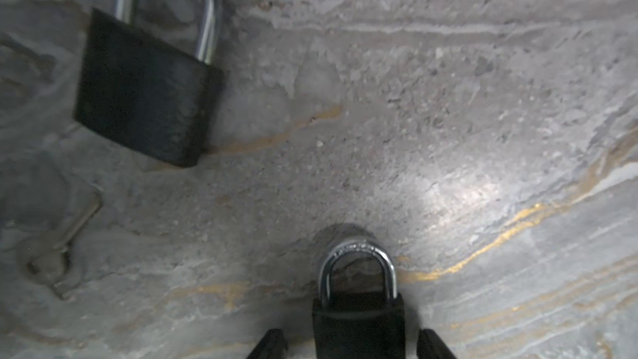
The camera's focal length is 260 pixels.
moving the gripper 1 centimeter forward: do the fingertips end up past the steel shackle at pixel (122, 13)?
Answer:
No.
The padlock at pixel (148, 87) stays where it is. Does the steel shackle need to move up or down in the image to get there?
Answer:
down
Is the steel shackle to the right or left of the gripper in the image?
Answer:
left
Please say which way the padlock must be moved horizontally for it to be centred in this photo.
Answer:
right
